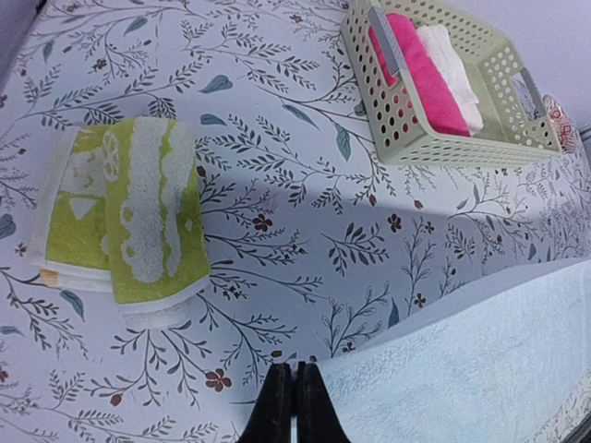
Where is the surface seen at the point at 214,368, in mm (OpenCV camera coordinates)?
(-57, 111, 209)

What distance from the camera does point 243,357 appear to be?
8.56 inches

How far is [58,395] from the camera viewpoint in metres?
0.163

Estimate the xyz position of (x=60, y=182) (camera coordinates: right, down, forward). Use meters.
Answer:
(-0.174, -0.026, 0.191)

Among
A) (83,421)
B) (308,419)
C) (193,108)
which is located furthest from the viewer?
(193,108)

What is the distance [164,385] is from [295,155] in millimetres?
215

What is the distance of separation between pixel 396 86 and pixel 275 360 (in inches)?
9.86

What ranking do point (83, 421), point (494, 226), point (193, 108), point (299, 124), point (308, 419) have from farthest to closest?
1. point (494, 226)
2. point (299, 124)
3. point (193, 108)
4. point (83, 421)
5. point (308, 419)

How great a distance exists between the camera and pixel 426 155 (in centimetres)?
28.0

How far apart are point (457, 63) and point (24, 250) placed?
0.462 m

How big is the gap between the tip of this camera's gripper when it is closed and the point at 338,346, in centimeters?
16.3

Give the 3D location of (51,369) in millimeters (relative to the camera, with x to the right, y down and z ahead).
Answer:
(-179, 113, 167)

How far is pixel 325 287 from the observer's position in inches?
9.91

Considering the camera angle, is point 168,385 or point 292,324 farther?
point 292,324

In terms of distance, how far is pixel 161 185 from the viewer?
0.588ft

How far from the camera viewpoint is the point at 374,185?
292 mm

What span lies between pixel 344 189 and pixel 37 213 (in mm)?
257

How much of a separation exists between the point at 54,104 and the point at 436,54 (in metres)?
0.391

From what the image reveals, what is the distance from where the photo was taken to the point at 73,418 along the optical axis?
0.162 meters

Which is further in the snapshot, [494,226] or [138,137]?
[494,226]

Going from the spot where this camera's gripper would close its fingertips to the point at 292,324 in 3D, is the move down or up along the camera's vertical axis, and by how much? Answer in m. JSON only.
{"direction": "down", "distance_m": 0.031}

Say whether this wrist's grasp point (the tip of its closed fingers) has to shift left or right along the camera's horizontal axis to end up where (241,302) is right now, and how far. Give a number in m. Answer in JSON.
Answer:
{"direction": "left", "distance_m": 0.038}

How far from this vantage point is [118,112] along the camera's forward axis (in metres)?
0.230

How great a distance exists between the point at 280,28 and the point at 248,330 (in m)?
0.307

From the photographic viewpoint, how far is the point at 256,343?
22.3 cm

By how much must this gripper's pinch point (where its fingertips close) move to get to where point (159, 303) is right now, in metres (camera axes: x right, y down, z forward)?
(-0.078, -0.002, 0.073)
